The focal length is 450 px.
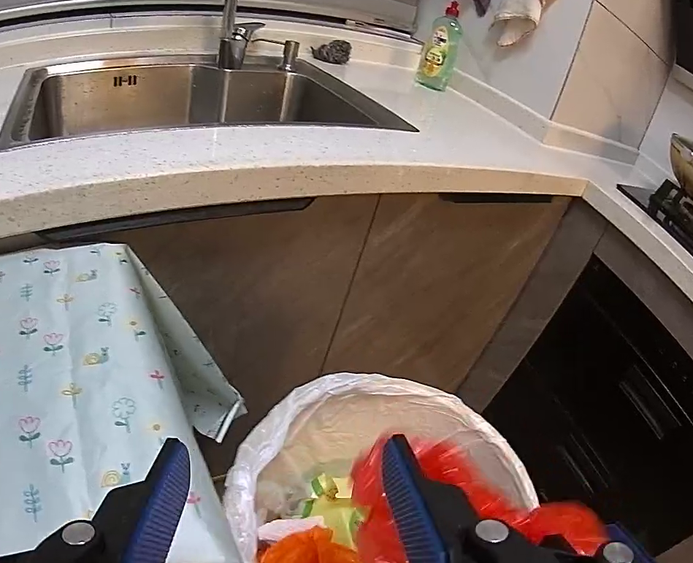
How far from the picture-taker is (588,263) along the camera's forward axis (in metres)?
0.842

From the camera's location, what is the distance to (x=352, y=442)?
1.330 feet

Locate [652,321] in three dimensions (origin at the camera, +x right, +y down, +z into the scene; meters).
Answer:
(0.598, 0.059, 0.724)

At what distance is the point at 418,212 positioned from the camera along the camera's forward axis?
627 mm

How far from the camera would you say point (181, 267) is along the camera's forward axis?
0.483m

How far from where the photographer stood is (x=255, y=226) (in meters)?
0.501

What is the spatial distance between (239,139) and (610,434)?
914mm

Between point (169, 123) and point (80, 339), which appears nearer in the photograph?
point (80, 339)

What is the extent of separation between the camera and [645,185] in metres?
1.019

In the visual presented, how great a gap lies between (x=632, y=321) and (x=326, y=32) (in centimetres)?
90.6

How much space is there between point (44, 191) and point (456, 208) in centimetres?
54.7

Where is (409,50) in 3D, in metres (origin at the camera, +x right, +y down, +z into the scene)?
(0.184, -0.621, 1.090)

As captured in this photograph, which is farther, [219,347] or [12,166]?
[219,347]

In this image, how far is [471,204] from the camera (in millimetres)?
681

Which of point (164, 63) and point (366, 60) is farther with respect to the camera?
point (366, 60)

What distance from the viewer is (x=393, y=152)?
556 millimetres

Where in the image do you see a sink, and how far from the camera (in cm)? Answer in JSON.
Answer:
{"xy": [202, 98], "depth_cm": 81.0}

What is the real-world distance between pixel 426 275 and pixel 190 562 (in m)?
0.610
